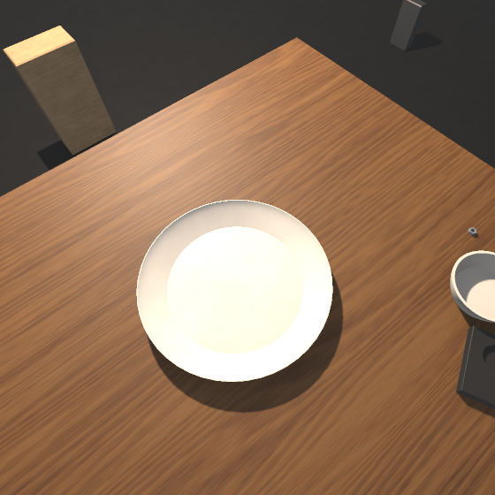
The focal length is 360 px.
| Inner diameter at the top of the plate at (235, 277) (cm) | 25.6 |
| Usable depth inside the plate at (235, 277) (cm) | 1.9 |
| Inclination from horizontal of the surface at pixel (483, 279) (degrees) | 0 |
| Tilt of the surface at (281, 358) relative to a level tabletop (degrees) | 29 |
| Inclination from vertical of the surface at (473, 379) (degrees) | 90 |
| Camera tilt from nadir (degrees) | 29 |
